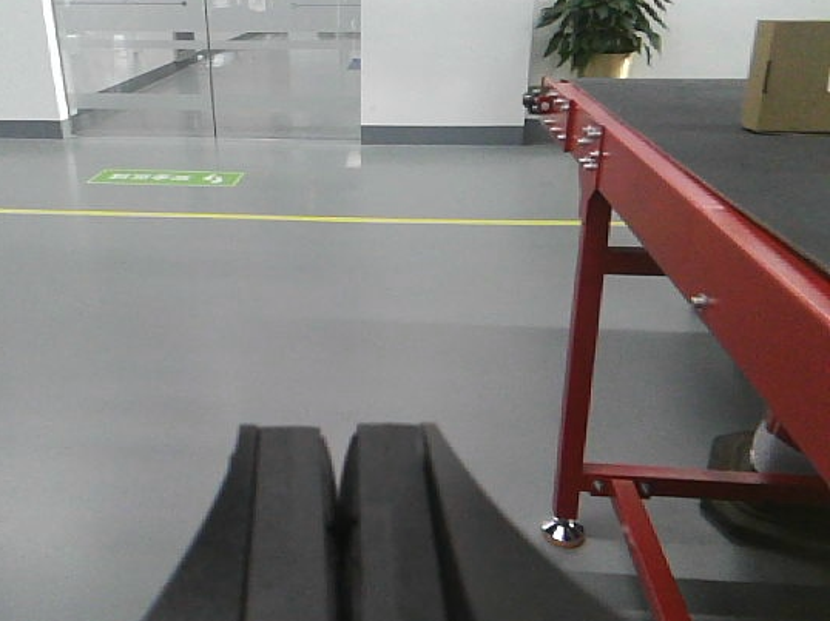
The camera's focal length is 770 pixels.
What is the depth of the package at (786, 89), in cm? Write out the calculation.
Physical span ≈ 15.6 cm
Opposite edges: (786, 20), (786, 131)
Span in the image = 131 - 20 = 111 px
Distance from the camera = focal length * physical span / span in the image = 770 * 15.6 / 111 = 108.2 cm
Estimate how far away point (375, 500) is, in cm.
10.1
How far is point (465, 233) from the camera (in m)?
2.912
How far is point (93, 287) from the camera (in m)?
2.482
